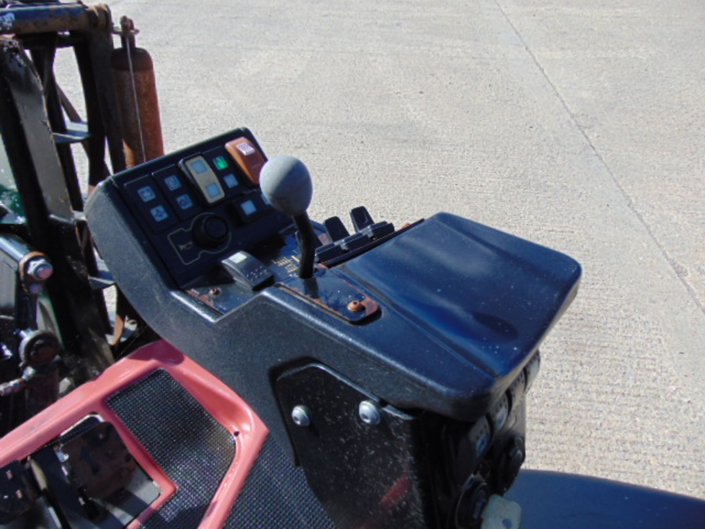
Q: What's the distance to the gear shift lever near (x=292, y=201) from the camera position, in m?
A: around 0.865 meters
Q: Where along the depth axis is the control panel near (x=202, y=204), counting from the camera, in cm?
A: around 108.6 centimeters
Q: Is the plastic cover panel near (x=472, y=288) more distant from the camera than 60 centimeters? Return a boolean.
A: true
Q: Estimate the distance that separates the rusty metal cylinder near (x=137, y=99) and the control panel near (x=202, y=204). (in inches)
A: around 9.9 inches
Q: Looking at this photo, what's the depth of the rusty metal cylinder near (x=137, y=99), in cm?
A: around 127.3 centimeters
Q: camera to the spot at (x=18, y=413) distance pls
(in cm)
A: around 126.0 centimeters
